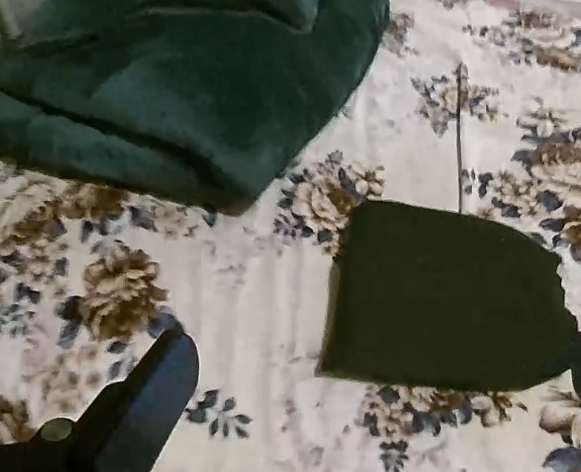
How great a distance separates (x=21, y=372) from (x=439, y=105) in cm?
86.2

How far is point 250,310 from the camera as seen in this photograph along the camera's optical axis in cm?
60.1

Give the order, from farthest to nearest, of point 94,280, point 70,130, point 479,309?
point 70,130
point 94,280
point 479,309

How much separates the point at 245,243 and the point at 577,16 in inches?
46.31

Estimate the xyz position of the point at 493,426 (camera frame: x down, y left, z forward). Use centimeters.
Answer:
(22.6, -22.2, 45.6)

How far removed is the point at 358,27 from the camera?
0.898 m

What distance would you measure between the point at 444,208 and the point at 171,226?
1.394 feet

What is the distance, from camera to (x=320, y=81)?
0.789m

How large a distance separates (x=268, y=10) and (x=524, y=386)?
776 millimetres

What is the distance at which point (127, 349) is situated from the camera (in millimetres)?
580

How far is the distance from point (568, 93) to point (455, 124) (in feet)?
0.989

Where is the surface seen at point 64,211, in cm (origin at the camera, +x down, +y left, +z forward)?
(-3.4, 40.6, 74.0)

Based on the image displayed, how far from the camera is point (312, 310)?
0.592 meters

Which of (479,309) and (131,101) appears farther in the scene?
(131,101)

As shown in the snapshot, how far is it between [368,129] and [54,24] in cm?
70.4

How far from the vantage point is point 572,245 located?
1.920ft

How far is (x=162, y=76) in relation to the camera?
27.39 inches

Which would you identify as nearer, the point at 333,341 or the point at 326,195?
the point at 333,341

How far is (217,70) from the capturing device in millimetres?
705

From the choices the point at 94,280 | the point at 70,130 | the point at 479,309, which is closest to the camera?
the point at 479,309

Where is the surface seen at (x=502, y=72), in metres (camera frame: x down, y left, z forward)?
(-0.359, -0.457, 0.875)

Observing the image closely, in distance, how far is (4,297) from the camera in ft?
2.104
